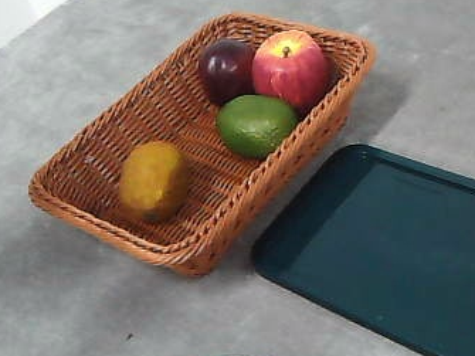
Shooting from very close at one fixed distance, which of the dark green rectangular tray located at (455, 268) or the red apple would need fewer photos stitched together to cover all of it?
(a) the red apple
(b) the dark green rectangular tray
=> (a) the red apple
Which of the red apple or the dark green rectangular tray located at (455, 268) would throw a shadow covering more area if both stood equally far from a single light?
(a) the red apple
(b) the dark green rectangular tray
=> (b) the dark green rectangular tray
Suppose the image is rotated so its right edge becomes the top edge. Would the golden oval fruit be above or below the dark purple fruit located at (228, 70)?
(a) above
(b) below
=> (b) below
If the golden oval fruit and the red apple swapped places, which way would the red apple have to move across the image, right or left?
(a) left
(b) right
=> (a) left
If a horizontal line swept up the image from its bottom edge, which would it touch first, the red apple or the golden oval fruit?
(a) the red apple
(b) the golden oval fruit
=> (b) the golden oval fruit
